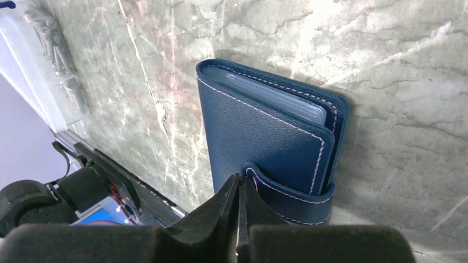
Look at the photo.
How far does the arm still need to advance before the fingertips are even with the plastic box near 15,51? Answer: about 5.5 inches
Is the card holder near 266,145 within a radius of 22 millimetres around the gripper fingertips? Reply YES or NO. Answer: NO
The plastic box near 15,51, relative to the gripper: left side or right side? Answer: left
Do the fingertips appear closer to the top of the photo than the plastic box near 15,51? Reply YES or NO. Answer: NO
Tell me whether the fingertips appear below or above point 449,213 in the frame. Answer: above
